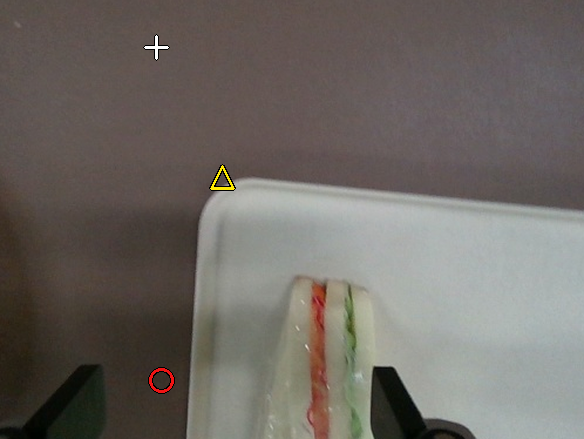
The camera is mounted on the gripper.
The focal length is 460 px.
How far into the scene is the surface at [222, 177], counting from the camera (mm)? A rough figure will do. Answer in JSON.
{"value_mm": 288}
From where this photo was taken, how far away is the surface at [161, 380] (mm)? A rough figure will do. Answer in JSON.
{"value_mm": 311}
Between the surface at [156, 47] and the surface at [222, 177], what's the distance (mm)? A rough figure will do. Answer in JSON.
{"value_mm": 91}
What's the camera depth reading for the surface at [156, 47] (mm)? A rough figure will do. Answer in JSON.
{"value_mm": 283}
